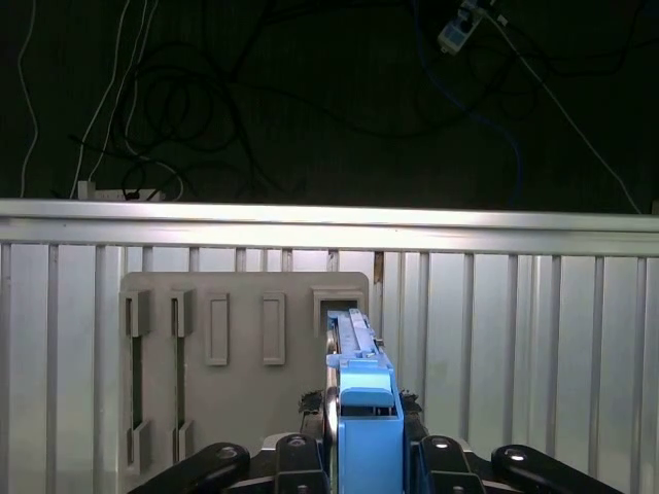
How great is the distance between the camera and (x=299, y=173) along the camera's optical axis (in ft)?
3.869

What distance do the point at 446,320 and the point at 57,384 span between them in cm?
33.9

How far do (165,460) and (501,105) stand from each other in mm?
1235

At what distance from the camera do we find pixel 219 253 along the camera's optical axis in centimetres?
34.7

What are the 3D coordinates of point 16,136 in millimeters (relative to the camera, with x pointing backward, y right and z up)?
(-1165, -903, 335)

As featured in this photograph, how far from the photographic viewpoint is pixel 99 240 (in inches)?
13.53

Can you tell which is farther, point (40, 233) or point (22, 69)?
point (22, 69)

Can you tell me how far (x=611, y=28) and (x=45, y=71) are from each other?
1.665 meters

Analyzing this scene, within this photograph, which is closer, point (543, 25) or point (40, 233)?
point (40, 233)

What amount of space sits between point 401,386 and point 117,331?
0.246 meters

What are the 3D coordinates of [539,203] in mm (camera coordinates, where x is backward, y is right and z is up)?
(-1210, 627, 147)

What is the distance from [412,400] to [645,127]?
147.3cm

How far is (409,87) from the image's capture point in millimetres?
1183

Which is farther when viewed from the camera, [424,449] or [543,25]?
[543,25]

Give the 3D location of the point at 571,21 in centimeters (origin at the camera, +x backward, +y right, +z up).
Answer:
(-119.4, 72.0, 68.6)

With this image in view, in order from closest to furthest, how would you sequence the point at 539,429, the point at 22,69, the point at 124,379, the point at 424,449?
the point at 424,449 → the point at 124,379 → the point at 539,429 → the point at 22,69

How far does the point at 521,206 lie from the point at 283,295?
42.55 inches

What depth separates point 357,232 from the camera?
13.89 inches

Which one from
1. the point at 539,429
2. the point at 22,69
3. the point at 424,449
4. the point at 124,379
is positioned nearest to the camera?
the point at 424,449

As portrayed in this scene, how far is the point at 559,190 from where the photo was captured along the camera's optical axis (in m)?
1.210

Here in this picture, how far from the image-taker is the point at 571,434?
0.362 m

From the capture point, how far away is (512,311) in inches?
14.12

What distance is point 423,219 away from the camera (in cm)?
35.4
